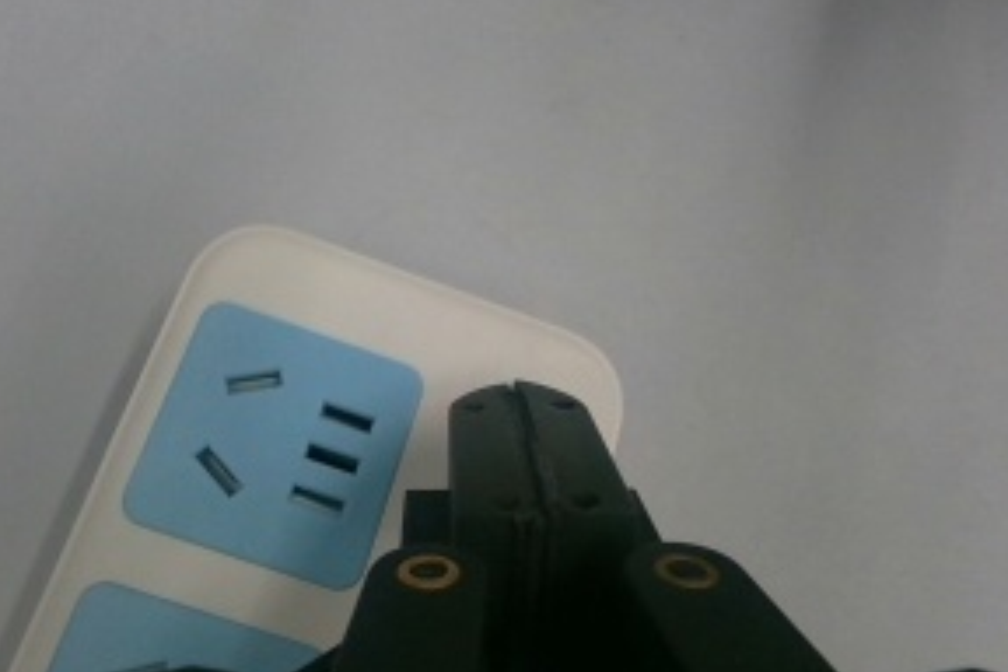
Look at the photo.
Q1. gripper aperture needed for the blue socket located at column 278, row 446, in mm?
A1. 34 millimeters

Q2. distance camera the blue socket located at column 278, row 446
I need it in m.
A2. 0.109 meters

